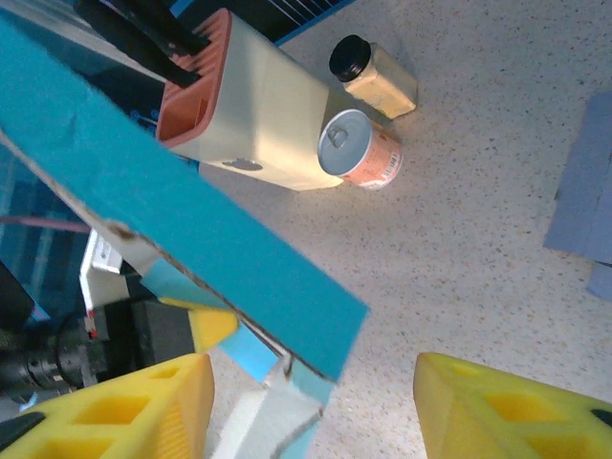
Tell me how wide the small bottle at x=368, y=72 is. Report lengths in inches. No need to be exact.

about 2 inches

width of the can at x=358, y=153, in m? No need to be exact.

about 0.07 meters

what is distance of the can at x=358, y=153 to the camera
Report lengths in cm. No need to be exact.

about 39 centimeters

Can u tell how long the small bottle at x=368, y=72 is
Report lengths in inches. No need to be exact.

about 4 inches

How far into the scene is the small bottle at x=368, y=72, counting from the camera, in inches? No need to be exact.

about 14 inches

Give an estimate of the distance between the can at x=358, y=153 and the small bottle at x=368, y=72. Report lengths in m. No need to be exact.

about 0.08 meters

